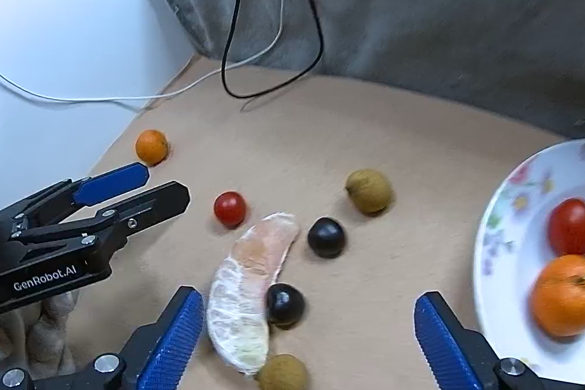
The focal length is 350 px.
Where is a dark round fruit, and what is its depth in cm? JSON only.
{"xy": [326, 238], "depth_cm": 21.0}
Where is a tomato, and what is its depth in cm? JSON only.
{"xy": [571, 225], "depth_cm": 14.5}
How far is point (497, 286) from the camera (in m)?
0.148
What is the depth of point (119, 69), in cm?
38.1
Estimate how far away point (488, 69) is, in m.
0.214
